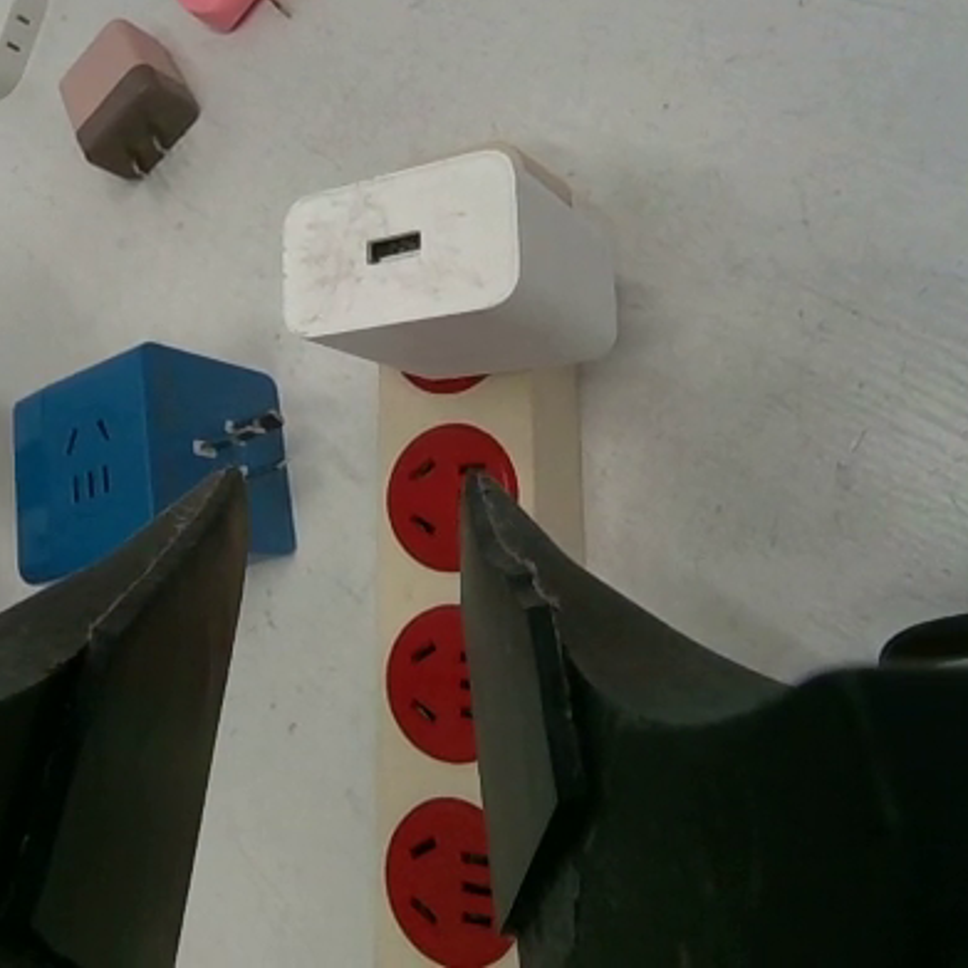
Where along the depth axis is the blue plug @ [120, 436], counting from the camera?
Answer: It's about 27.0 cm away.
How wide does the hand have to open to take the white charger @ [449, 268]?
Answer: Roughly 7.3 cm.
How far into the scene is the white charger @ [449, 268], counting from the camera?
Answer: Roughly 18.4 cm.
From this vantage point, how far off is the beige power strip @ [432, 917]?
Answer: It's about 22.4 cm away.
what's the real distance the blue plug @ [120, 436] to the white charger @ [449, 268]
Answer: Somewhere around 12.7 cm.
